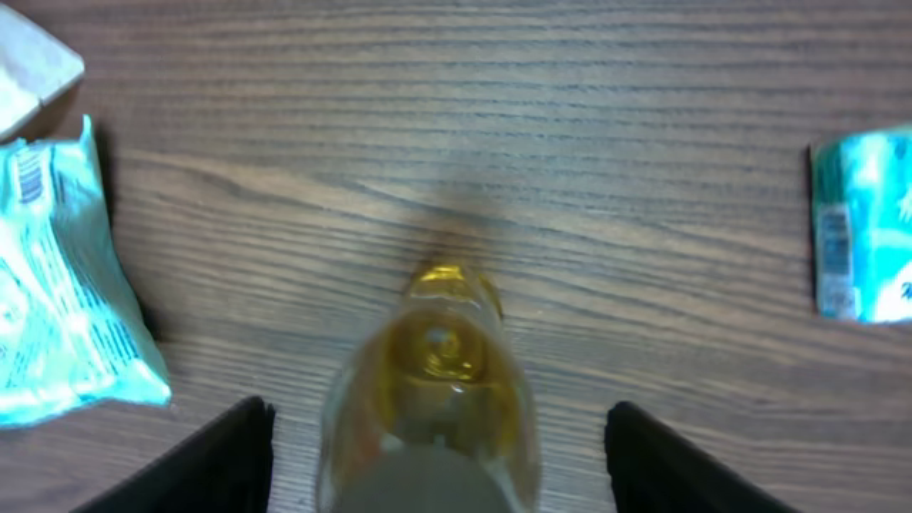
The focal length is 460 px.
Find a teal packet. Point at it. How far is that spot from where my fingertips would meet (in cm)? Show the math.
Where the fingertips would meet: pixel (450, 424), depth ≈ 9.5 cm
Teal packet: pixel (862, 163), depth ≈ 17.5 cm
Ahead = object depth - fingertip depth = 17.5 - 9.5 = 8.0 cm
Right of the fingertips ≈ 15.8 cm
Down from the fingertips ≈ -7.0 cm
Total distance = √(ahead² + right² + down²) = √(8.0² + 15.8² + (-7.0)²) = 19.0 cm
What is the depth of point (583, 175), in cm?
20.4
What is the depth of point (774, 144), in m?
0.200
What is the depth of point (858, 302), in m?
0.181
